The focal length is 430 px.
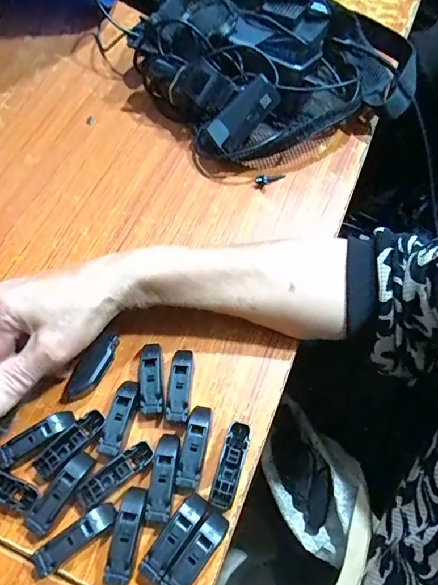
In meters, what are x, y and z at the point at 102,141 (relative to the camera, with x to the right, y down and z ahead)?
(-0.123, -0.160, 0.453)

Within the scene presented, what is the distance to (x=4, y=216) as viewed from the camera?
1.363 feet

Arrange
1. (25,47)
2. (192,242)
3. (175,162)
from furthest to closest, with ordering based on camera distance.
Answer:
(25,47), (175,162), (192,242)

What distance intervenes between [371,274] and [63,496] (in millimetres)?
263

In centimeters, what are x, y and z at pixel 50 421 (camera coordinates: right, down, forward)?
(-12.3, 9.4, 31.3)

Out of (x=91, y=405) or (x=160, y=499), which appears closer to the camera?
(x=160, y=499)

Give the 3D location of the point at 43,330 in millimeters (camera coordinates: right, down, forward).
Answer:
(-115, 25, 282)

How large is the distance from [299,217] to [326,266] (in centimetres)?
9.5

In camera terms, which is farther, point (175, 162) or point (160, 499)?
point (175, 162)

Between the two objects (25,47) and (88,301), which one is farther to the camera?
(25,47)

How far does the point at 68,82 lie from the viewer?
0.499 meters

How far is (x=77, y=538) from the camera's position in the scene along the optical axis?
27.7 centimetres

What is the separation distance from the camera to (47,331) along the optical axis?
11.09 inches

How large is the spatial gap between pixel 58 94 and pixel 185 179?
0.658ft

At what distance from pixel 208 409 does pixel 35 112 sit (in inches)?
15.10

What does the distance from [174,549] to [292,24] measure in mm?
478

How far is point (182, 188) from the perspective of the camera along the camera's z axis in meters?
0.420

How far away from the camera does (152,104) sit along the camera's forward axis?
475 mm

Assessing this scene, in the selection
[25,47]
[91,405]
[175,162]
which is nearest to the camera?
[91,405]

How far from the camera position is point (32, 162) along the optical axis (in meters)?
0.445

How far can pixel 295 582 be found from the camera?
59.6 centimetres

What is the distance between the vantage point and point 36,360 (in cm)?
28.0

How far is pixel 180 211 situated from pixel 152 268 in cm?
12.0
